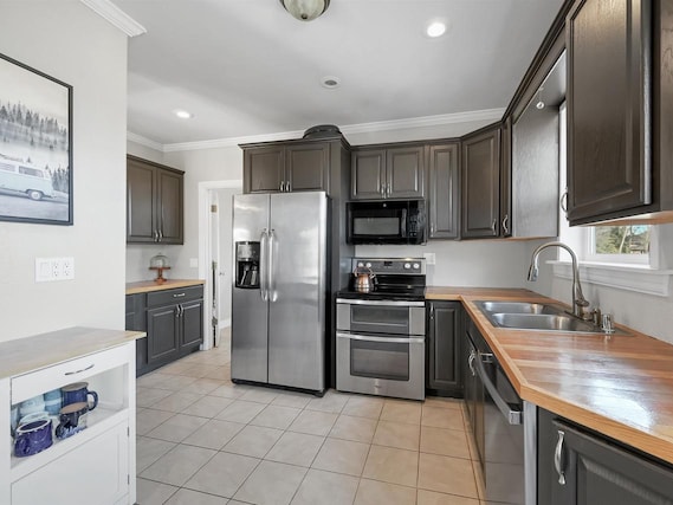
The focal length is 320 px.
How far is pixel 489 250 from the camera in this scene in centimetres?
316

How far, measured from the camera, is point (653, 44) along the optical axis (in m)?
0.84

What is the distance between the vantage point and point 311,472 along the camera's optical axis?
6.00 feet

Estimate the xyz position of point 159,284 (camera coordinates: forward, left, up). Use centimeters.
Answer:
(366, 197, -36)

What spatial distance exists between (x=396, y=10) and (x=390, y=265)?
84.7 inches

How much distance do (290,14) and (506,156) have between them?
180cm

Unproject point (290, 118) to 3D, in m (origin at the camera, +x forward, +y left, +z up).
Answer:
(3.35, 0.47, 1.39)

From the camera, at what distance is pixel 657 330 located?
127cm

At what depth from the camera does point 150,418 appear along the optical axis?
2480 mm

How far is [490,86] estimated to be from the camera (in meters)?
2.64

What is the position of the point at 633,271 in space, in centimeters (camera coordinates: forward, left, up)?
(136, -132, -8)

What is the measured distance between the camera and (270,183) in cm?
325

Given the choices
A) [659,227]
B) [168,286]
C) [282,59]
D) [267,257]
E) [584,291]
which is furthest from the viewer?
[168,286]

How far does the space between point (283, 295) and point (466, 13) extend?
93.9 inches

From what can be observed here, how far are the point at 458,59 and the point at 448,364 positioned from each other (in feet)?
7.81

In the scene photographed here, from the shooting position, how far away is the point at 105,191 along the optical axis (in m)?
1.87

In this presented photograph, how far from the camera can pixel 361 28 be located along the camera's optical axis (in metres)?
1.96

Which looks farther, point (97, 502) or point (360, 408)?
point (360, 408)

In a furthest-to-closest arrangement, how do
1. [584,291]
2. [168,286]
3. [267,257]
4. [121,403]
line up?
[168,286]
[267,257]
[584,291]
[121,403]

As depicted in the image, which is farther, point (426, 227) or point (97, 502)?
point (426, 227)

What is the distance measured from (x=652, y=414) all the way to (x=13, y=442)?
6.54ft

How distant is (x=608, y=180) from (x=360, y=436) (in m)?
2.03

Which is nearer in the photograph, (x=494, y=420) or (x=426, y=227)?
(x=494, y=420)
